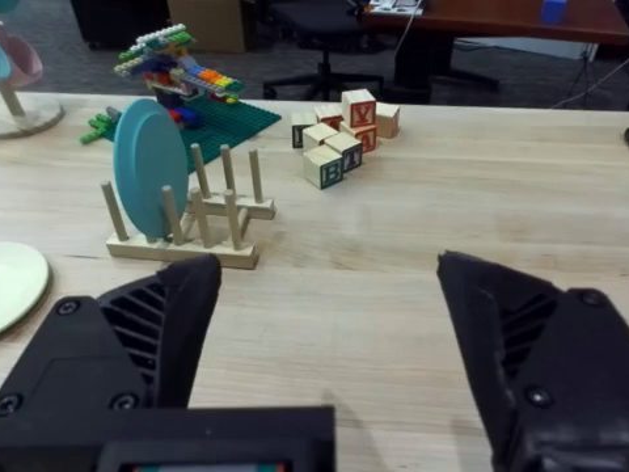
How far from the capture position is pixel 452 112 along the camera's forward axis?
0.613m

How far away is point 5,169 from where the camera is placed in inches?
20.74

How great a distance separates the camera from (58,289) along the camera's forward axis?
0.391 m

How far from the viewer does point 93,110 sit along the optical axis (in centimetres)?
63.0

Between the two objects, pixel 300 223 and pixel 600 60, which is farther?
pixel 600 60

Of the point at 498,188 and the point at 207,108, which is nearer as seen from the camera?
the point at 498,188

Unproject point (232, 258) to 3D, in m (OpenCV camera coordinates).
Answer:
(-0.067, 0.019, 0.398)

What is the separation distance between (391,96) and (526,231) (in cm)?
200.3

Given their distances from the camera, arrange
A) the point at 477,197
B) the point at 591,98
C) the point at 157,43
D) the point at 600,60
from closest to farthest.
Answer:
the point at 477,197
the point at 157,43
the point at 591,98
the point at 600,60

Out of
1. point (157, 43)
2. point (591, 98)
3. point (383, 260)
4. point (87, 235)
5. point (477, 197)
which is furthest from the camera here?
point (591, 98)

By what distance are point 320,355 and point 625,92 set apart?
2774 mm

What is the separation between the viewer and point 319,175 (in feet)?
1.562

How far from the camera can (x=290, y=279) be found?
0.394 m

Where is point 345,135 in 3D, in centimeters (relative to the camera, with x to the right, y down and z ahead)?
(3.3, -10.7, 51.0)

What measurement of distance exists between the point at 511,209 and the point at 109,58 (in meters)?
2.939

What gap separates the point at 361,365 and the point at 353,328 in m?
0.032

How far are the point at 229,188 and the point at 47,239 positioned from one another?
0.556ft

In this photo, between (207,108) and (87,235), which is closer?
(87,235)

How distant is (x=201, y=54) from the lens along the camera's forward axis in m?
3.099

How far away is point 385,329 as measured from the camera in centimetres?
35.3

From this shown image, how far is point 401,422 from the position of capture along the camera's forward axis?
0.300 m

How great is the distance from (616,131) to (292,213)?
41.5 cm

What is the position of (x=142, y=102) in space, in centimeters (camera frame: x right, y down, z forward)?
(-13.5, -10.5, 37.9)
